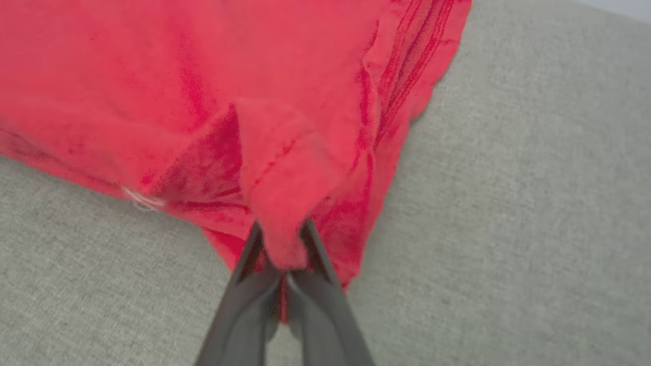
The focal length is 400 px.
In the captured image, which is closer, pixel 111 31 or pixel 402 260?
pixel 402 260

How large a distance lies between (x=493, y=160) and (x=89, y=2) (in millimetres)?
253

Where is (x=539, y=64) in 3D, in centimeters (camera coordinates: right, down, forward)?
(12.6, -7.0, 25.1)

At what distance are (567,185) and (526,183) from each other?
2.1 centimetres

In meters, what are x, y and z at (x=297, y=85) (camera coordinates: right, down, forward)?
(-0.015, -0.051, 0.207)

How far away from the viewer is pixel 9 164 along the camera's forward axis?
0.570ft

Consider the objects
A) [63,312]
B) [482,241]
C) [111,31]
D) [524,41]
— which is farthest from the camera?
[524,41]

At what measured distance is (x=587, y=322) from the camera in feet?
0.550

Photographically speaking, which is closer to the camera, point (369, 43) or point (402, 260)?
point (402, 260)

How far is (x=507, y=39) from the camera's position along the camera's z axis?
0.861ft

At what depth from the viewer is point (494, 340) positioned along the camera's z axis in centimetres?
15.9

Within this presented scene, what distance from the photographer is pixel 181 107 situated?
192mm

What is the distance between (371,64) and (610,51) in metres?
0.169

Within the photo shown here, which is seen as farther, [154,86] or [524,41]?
[524,41]

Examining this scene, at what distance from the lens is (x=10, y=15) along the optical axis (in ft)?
0.726

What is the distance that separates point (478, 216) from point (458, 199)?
0.011 metres

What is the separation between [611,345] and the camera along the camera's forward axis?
0.164 m

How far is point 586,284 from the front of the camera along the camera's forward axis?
0.176 m

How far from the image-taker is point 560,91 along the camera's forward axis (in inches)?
9.42

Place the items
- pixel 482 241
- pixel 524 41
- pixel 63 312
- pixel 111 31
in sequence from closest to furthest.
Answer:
pixel 63 312, pixel 482 241, pixel 111 31, pixel 524 41

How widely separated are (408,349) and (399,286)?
0.081 feet

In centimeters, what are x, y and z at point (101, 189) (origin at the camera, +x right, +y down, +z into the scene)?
(-10.2, 0.3, 16.8)

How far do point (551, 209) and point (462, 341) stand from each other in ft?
0.264
